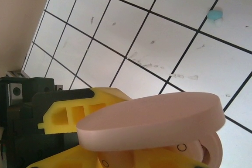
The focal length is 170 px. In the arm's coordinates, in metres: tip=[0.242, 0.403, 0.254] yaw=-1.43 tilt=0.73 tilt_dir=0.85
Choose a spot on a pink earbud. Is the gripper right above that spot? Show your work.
Pink earbud: pixel (116, 166)
Where the gripper would land: (116, 149)
Error right in the picture ≈ 0.004 m
Error up in the picture ≈ -0.006 m
Picture right, in the arm's axes = (cos(yaw), sin(yaw)) = (cos(-1.43), sin(-1.43)) = (0.140, -0.990)
Picture up, in the arm's axes = (-sin(yaw), cos(yaw)) = (0.990, 0.140)
Move = error right · picture right + error up · picture up = 0.004 · (0.140, -0.990) + (-0.006) · (0.990, 0.140) = (-0.005, -0.005) m
Goal = tip + move = (0.242, 0.403) + (-0.005, -0.005) = (0.237, 0.398) m
Distance to move = √((-0.005)² + (-0.005)²) = 0.007 m
Lined up (within 0.02 m)? 0.007 < 0.02, so yes
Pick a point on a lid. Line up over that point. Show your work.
Lid: pixel (151, 120)
Where the gripper would land: (116, 149)
Error right in the picture ≈ 0.030 m
Error up in the picture ≈ 0.020 m
Picture right, in the arm's axes = (cos(yaw), sin(yaw)) = (cos(-1.43), sin(-1.43)) = (0.140, -0.990)
Picture up, in the arm's axes = (-sin(yaw), cos(yaw)) = (0.990, 0.140)
Move = error right · picture right + error up · picture up = 0.030 · (0.140, -0.990) + 0.020 · (0.990, 0.140) = (0.024, -0.027) m
Goal = tip + move = (0.242, 0.403) + (0.024, -0.027) = (0.266, 0.376) m
Distance to move = √(0.024² + (-0.027)²) = 0.036 m
Lined up already (within 0.02 m)? 0.036 ≥ 0.02, so no
